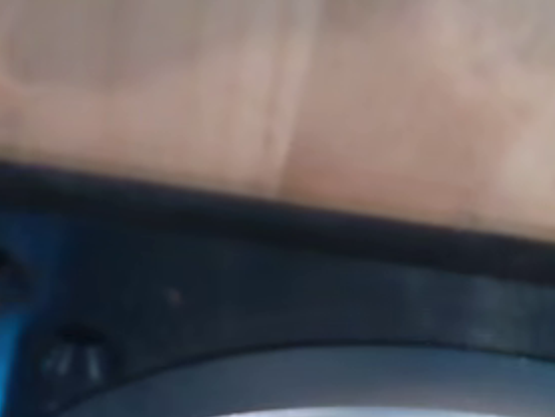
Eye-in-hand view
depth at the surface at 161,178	4.8 inches.
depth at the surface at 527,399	5.1 inches.
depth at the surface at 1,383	5.7 inches.
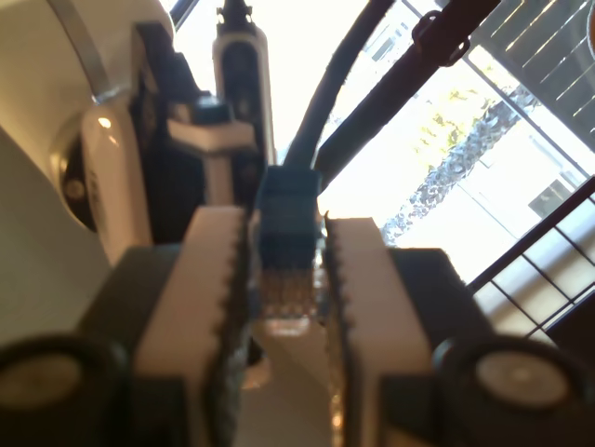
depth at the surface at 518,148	116.7 inches.
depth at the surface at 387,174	119.6 inches.
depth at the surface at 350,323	3.3 inches.
